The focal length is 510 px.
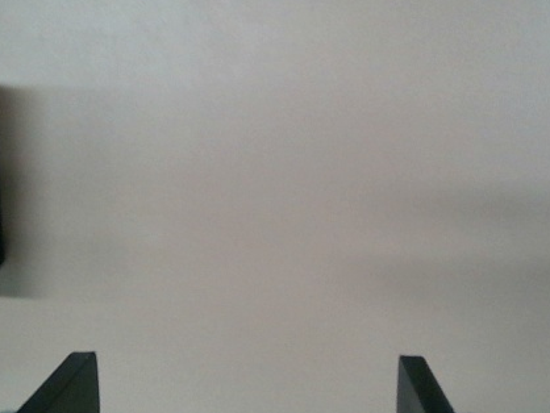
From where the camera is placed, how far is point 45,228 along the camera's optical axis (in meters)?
0.599

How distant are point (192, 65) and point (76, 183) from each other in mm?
191

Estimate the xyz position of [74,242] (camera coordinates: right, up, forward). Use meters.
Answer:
(-0.233, -0.042, 0.598)

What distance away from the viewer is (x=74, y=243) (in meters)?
0.598

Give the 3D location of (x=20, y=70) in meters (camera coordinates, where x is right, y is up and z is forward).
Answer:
(-0.281, 0.151, 0.559)

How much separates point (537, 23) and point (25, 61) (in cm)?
53.5

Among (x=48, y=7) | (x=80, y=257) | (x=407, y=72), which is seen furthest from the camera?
(x=80, y=257)

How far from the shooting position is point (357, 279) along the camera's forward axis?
0.562 m

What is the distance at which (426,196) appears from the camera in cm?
53.1

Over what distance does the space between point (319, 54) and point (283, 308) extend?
28.1 cm

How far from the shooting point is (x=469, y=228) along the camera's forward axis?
53.3 cm

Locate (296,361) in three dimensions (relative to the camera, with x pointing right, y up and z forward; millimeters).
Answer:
(25, -178, 594)

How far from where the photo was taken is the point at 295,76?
1.709 ft

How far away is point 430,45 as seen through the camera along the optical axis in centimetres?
49.6

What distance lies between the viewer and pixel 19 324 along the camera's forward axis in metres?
0.633

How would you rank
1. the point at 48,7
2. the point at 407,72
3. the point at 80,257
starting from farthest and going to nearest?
1. the point at 80,257
2. the point at 48,7
3. the point at 407,72

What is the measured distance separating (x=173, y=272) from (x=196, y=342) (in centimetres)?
8.9

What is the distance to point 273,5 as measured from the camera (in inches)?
19.99

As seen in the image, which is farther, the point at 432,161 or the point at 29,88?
the point at 29,88

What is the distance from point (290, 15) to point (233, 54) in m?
0.071

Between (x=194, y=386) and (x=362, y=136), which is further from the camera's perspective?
(x=194, y=386)

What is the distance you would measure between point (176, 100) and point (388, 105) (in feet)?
0.733

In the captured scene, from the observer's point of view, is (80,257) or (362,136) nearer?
(362,136)
